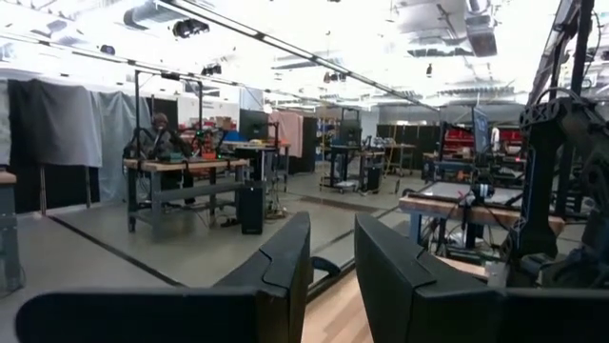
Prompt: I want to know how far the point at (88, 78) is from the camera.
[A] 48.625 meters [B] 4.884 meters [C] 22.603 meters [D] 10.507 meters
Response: [B]

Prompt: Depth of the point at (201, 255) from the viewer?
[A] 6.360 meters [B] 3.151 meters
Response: [B]

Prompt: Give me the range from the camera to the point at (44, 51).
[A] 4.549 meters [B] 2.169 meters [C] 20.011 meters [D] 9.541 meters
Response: [A]

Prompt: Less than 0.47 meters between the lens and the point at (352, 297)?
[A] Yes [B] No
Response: [B]

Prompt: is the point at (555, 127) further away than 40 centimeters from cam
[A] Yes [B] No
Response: [A]

